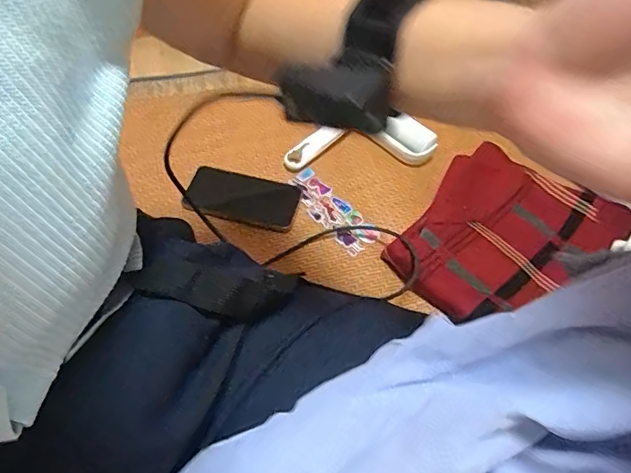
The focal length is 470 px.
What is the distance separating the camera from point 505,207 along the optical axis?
2.152ft

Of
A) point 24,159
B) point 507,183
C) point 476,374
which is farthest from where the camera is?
point 507,183

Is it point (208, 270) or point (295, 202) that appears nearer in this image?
point (208, 270)

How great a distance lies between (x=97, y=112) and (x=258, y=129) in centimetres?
53.7

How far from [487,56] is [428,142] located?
498mm

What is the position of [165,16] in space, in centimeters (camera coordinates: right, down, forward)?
(-10.1, -14.9, 30.9)

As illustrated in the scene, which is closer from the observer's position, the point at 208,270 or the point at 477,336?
the point at 477,336

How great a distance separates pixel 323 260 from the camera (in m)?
0.626

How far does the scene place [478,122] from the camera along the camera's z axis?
0.234 m

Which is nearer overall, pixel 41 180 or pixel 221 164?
pixel 41 180

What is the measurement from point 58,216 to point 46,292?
1.32 inches

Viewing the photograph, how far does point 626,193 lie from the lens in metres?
0.205

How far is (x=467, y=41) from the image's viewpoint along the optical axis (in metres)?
0.224

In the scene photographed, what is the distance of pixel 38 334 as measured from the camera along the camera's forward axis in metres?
0.200

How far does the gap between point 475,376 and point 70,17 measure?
0.871 ft

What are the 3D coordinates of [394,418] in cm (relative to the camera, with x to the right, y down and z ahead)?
(4.6, 10.7, 28.1)

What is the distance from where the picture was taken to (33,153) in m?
0.178

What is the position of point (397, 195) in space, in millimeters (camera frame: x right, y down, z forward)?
(116, -59, 685)

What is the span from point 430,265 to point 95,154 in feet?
1.461

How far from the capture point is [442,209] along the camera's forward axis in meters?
0.632

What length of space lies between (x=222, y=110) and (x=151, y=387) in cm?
51.9

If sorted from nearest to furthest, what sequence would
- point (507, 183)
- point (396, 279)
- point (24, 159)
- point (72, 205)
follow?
point (24, 159), point (72, 205), point (396, 279), point (507, 183)

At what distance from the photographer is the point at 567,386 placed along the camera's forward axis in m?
0.240
